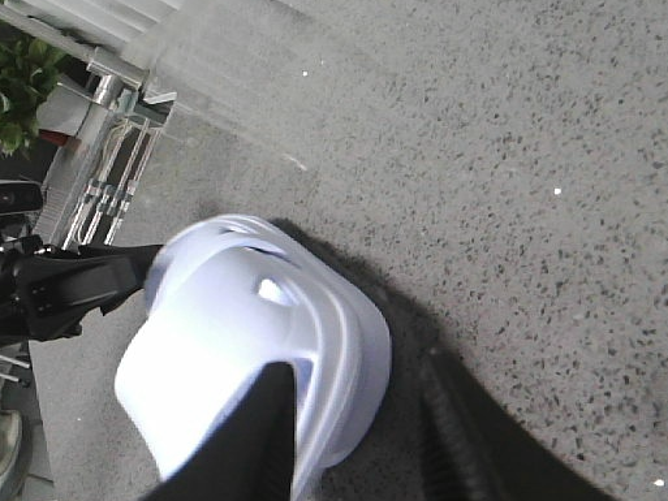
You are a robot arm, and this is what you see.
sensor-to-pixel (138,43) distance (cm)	139
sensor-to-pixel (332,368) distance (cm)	24
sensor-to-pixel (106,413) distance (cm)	60
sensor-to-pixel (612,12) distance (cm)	25
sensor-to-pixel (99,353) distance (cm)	70
